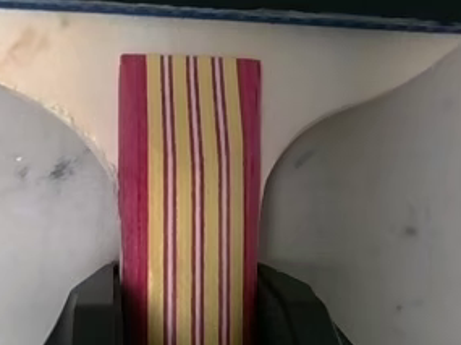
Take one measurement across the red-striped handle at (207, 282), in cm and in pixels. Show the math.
Physical size ≈ 2.5 cm
Edges: (121, 284), (255, 282)
Size in pixels = √((255 − 121)² + (284 − 282)²) = 134 px
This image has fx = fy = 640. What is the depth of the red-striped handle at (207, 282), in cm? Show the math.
Distance = focal length × physical size ÷ size in pixels = 640 × 2.5 ÷ 134 = 11.9 cm
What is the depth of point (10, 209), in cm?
14.2
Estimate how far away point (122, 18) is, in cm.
12.2
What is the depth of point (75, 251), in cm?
14.4
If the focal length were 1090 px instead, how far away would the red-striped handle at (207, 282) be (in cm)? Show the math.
Distance = focal length × physical size ÷ size in pixels = 1090 × 2.5 ÷ 134 = 20.3 cm
